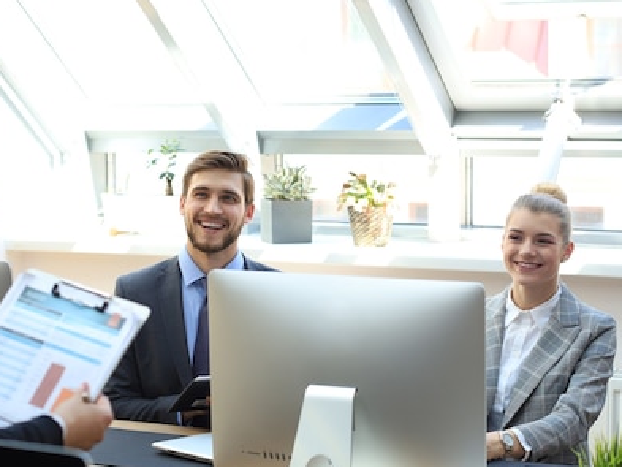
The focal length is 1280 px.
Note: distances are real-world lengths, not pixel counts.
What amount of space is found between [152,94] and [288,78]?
64 cm

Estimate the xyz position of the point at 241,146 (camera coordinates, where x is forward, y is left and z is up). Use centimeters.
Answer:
(508, 28, 35)

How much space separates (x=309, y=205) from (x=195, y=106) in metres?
0.77

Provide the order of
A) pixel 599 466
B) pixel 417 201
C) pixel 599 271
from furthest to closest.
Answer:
pixel 417 201 > pixel 599 271 > pixel 599 466

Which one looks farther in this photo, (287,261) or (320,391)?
(287,261)

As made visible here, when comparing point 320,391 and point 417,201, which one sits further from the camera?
point 417,201

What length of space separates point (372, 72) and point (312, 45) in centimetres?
27

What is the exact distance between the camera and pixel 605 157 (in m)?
4.62

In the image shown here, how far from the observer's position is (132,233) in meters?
5.26

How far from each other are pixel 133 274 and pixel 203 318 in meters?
0.23

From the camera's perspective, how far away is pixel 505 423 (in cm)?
315

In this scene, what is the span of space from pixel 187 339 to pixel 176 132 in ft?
6.78

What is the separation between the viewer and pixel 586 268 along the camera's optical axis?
420cm

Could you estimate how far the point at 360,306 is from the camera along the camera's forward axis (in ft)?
7.45

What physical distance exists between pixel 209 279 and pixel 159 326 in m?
0.90

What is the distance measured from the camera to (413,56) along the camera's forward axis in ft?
14.9

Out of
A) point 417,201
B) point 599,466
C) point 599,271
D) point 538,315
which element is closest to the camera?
point 599,466

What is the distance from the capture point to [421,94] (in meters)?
4.59

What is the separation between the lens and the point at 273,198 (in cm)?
484

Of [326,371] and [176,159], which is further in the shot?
[176,159]

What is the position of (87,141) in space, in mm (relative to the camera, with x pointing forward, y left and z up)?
(5538, 962, 396)

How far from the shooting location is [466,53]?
4697 mm

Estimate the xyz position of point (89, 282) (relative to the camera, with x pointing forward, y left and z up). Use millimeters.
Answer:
(5208, 898, -199)
